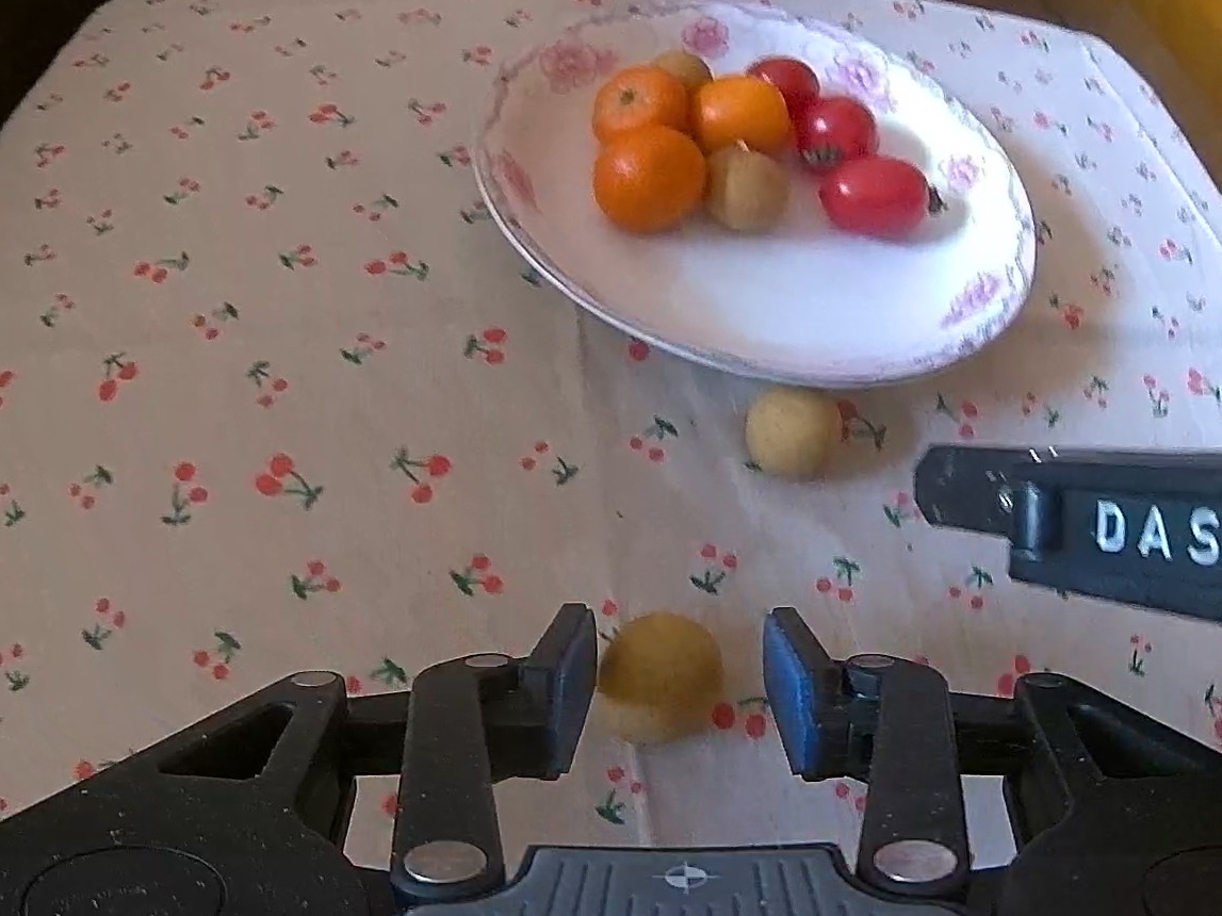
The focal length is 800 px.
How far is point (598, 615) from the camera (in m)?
0.19
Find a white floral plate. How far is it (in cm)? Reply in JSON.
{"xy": [795, 296], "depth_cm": 24.6}
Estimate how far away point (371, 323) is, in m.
0.22
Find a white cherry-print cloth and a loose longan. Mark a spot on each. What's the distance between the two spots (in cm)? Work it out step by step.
White cherry-print cloth: at (208, 362), depth ≈ 20.1 cm
Loose longan: at (792, 432), depth ≈ 20.6 cm
Difference across the image ≈ 16.7 cm
Depth difference = 20.6 − 20.1 = 0.5 cm
Straight-line distance = √(difference across the image² + depth difference²) = √(16.7² + 0.5²) = 16.7 cm
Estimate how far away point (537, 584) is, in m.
0.19
